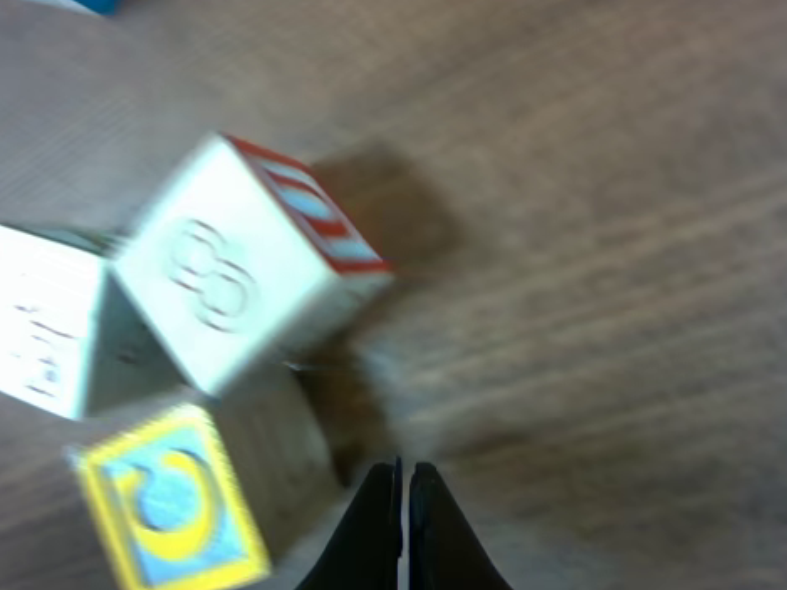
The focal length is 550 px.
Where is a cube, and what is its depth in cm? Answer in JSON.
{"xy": [250, 270], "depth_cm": 8.2}
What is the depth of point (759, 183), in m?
0.09
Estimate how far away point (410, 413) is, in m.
0.11
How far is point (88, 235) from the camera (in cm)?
11.2
